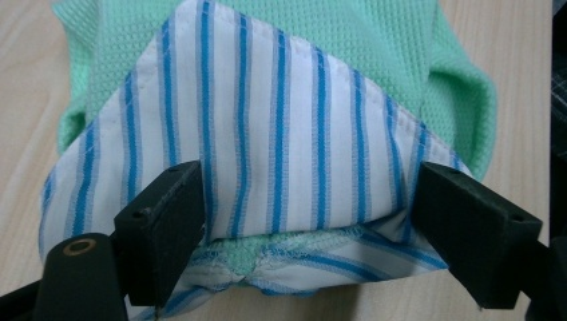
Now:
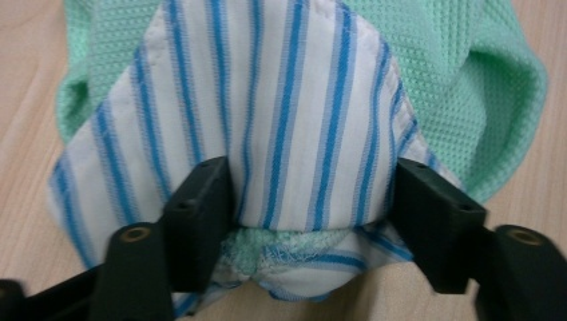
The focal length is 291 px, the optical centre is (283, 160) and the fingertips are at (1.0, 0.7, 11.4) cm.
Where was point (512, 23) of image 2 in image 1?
[456, 47]
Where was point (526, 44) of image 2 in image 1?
[471, 62]
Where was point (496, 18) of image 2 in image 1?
[443, 43]
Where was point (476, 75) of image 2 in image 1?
[440, 89]
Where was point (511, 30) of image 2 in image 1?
[456, 52]
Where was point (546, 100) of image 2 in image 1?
[498, 105]
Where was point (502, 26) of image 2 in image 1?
[449, 50]
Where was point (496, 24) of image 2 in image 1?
[444, 49]
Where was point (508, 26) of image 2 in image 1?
[454, 49]
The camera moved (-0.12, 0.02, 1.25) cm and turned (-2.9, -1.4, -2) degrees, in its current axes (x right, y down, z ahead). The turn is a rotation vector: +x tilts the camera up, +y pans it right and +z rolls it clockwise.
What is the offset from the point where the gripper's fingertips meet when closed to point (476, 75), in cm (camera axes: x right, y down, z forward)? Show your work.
Match in image 1: (440, 89)
Lens distortion: small
Without the rotation = (440, 89) rotated by (2.9, 1.4, 2) degrees = (454, 78)
Disparity in x = 454 - 476 = -22 px
Pixels from centre = 454 - 283 = 171 px
Depth = (focal length * move right - pixels from centre * move ahead) / disparity = (291 * (-0.12) - 171 * 1.25) / (-22) = (-34.92 - 213.75) / (-22) = -248.67 / (-22) = 11.3 cm
Right of the camera = (x - centre x) * depth / focal length = (476 - 283) * 11.3 / 291 = 7.5 cm
Down from the camera = (y - centre y) * depth / focal length = (75 - 160) * 11.3 / 291 = -3.3 cm
Offset = (right, down, depth) - fingertips = (7.5, -3.3, 11.3) - (1.0, 0.7, 11.4) = (6.5, -4.0, -0.1) cm
Between the fingers? no
